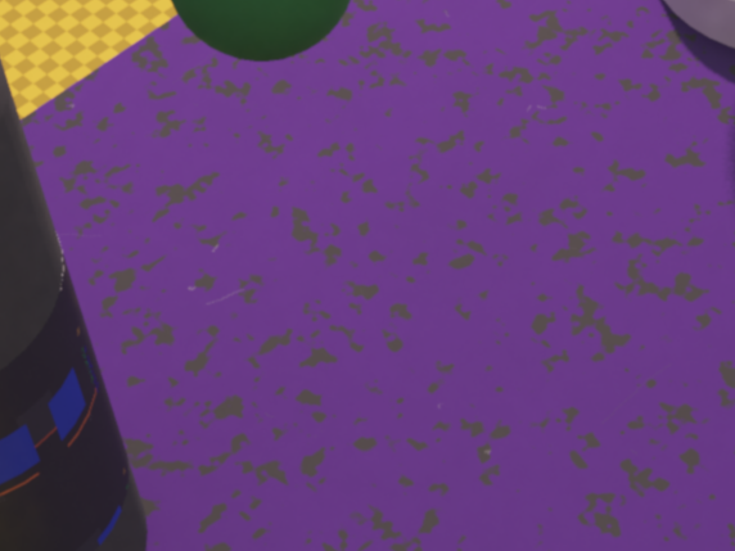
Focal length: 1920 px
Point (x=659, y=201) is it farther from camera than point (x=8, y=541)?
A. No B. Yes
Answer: B
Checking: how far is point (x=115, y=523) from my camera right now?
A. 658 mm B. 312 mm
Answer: A
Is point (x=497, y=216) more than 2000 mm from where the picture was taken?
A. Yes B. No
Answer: B
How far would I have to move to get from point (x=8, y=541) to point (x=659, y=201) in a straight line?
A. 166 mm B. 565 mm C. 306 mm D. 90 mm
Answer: C
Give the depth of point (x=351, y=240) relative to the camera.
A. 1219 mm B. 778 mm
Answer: B
